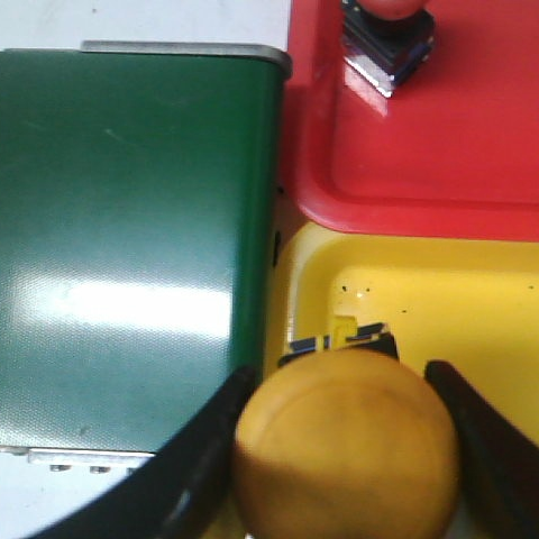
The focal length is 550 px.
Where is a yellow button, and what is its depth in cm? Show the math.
Pixel: (346, 454)
Edges: (236, 444), (456, 444)
Span in pixels = 456 - 236 = 220 px
Real span ≈ 3.4 cm
Distance from the camera = focal length * real span / span in pixels = 550 * 3.4 / 220 = 8.5 cm
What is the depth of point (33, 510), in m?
0.262
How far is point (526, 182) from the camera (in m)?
0.270
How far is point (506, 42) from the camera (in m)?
0.284
